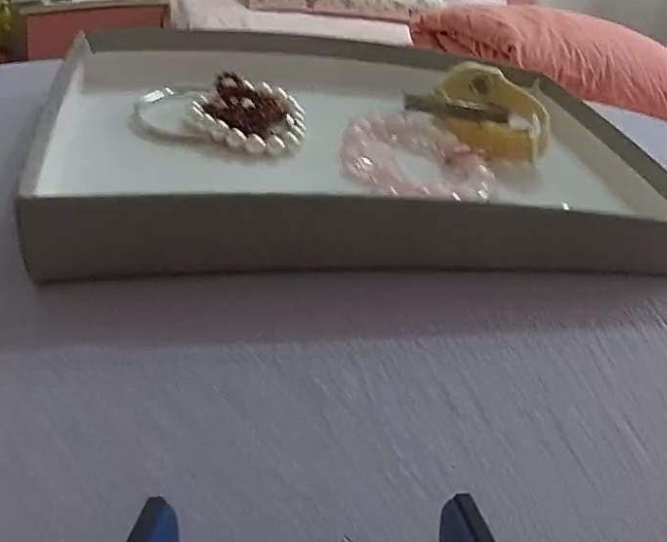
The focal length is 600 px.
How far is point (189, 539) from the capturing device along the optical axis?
129 mm

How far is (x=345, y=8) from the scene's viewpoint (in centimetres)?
172.6

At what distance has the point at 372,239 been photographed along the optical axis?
0.705ft

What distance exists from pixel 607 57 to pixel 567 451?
1.330 meters

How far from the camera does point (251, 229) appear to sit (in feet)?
0.654

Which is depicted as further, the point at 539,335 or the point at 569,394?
the point at 539,335

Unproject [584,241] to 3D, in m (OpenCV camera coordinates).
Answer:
(0.108, -0.015, 0.242)

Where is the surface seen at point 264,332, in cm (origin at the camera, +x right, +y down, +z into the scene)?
(-2.2, 2.0, 19.1)

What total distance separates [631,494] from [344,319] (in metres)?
0.113

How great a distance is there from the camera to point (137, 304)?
7.50 inches

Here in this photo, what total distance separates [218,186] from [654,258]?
20.8 centimetres

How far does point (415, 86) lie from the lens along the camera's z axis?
15.43 inches

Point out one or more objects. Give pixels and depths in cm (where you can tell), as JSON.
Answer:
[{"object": "white pearl bracelet", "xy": [251, 141]}, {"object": "pink bead bracelet", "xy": [411, 160]}, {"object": "grey tray", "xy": [363, 238], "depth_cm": 21.3}, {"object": "yellow watch", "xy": [493, 116], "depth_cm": 33.0}]

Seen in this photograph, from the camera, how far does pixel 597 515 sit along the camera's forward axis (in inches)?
6.11

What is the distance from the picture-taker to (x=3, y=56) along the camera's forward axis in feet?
5.449

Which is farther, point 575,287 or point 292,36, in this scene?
point 292,36

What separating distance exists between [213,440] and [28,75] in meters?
0.314

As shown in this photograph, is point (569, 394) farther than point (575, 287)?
No
